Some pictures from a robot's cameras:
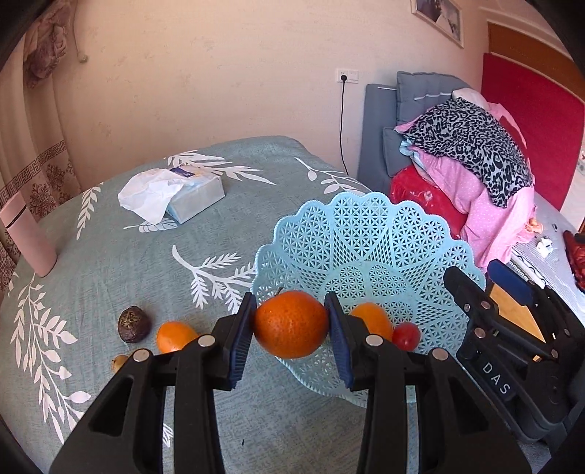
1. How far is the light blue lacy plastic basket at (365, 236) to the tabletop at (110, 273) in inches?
13.6
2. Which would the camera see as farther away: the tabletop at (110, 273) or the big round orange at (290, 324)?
tabletop
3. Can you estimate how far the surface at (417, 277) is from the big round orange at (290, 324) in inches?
7.6
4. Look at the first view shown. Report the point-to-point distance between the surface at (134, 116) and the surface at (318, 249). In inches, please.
40.9
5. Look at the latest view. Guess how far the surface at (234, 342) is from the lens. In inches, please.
3.1
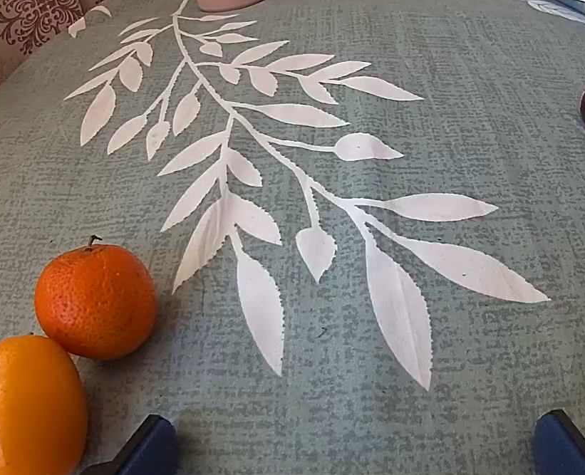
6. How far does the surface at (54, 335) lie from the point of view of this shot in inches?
4.6
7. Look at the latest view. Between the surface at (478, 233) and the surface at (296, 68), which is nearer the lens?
surface at (478, 233)
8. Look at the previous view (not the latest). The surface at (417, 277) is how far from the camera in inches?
8.8
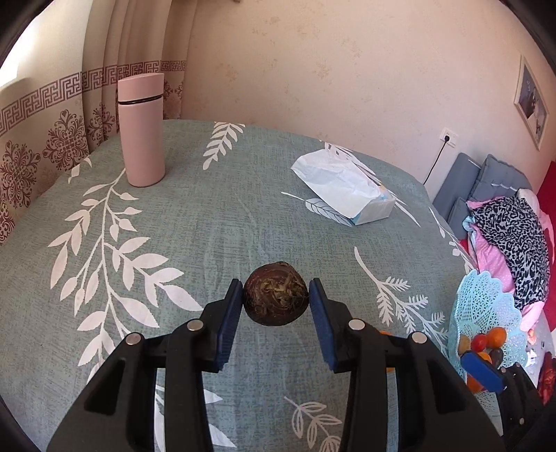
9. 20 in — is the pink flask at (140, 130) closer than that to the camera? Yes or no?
yes
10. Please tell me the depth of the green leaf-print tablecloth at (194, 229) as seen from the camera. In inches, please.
9.1
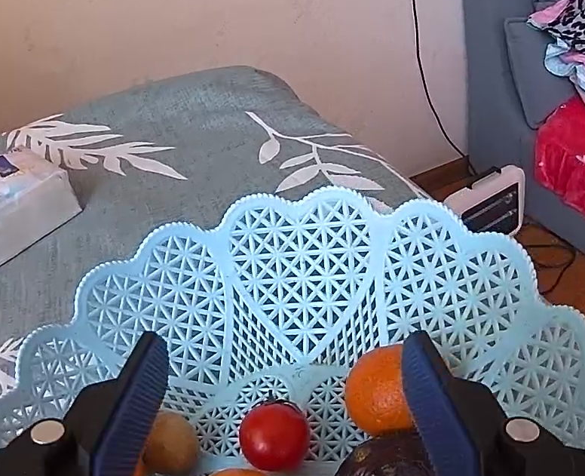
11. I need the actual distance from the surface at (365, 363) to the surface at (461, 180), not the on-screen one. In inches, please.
63.2
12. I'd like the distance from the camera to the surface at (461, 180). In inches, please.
64.1
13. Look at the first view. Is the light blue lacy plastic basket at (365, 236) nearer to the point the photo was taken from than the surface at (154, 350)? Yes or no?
no
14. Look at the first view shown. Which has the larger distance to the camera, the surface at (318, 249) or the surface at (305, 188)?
surface at (305, 188)
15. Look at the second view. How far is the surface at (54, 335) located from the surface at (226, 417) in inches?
2.3
